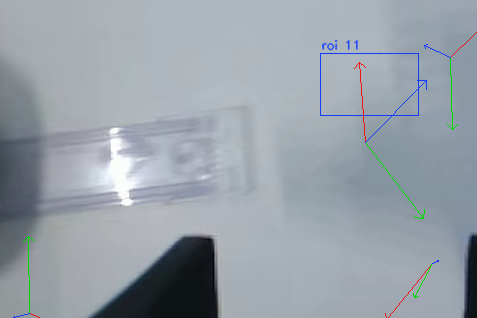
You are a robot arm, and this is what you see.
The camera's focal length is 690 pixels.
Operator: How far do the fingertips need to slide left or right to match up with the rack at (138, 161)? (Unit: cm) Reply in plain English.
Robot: From here, 8.7cm to the left.
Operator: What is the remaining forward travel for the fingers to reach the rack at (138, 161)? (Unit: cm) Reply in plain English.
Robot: 17.2cm or so.
